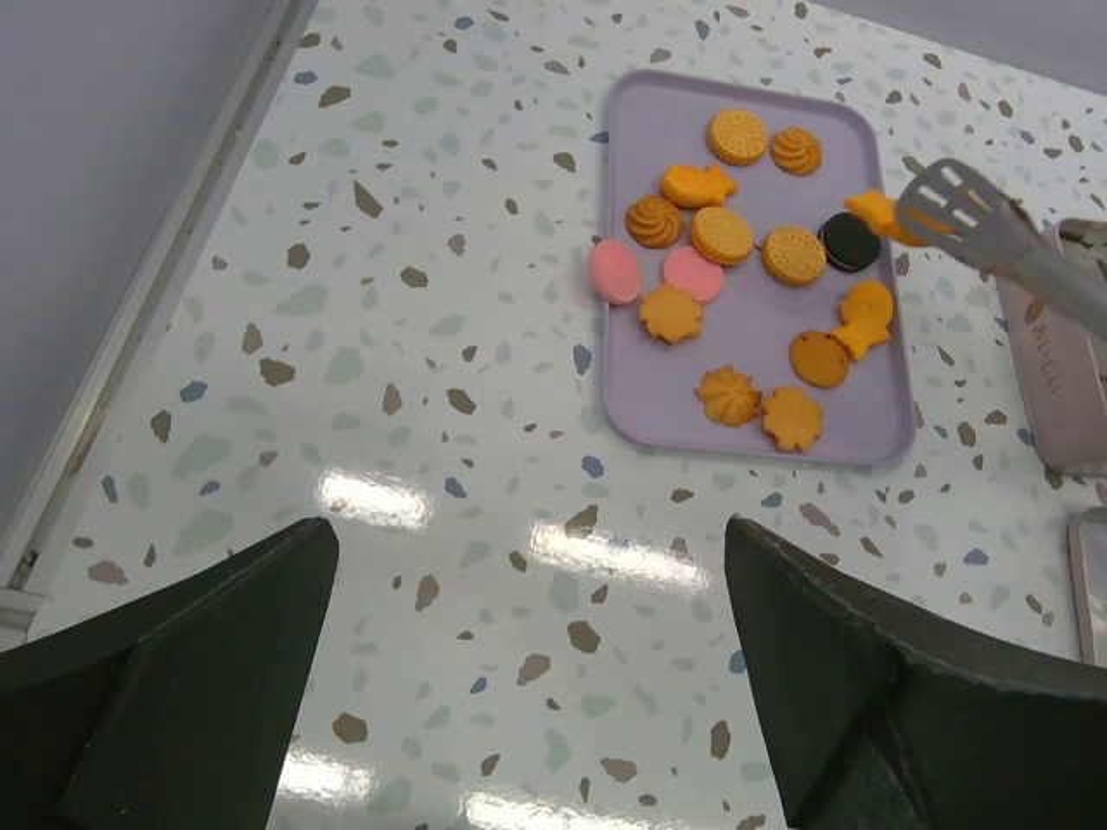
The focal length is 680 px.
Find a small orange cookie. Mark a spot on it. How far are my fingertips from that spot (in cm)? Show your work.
Where the fingertips would meet: pixel (527, 532), depth ~ 14.8 cm
Small orange cookie: pixel (720, 234), depth ~ 47.3 cm
Forward = object depth - fingertip depth = 47.3 - 14.8 = 32.5 cm
Right of the fingertips ~ 11.8 cm
Down from the fingertips ~ -15.5 cm
Straight-line distance = sqrt(forward**2 + right**2 + down**2) = sqrt(32.5**2 + 11.8**2 + (-15.5)**2) = 37.9 cm
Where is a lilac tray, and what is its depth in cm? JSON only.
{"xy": [663, 111], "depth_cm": 52.6}
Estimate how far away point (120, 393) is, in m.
0.402
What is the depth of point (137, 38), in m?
0.400
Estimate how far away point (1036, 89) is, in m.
0.610
